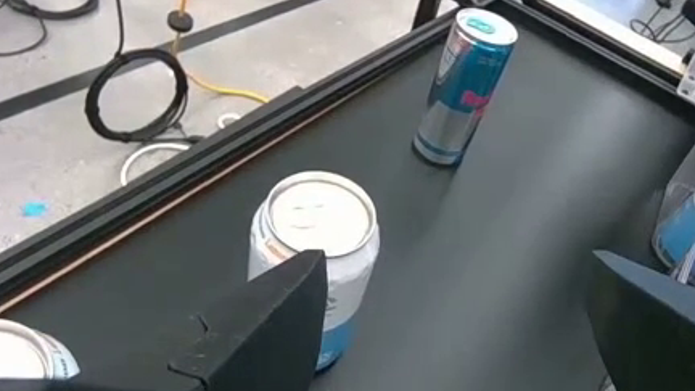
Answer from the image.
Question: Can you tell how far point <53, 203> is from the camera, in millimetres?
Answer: 1420 millimetres, roughly.

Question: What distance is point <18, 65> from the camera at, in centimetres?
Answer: 174.2 centimetres.

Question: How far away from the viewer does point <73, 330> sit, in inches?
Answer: Estimated at 13.3 inches.

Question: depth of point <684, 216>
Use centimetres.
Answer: 41.6 centimetres or so.

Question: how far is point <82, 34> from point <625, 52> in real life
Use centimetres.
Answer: Somewhere around 180.2 centimetres.

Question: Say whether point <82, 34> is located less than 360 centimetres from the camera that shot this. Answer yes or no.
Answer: Yes

